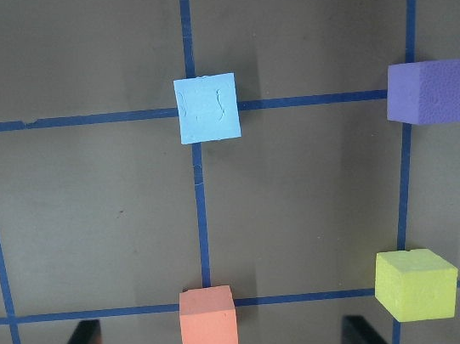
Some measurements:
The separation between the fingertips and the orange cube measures 11.2 in.
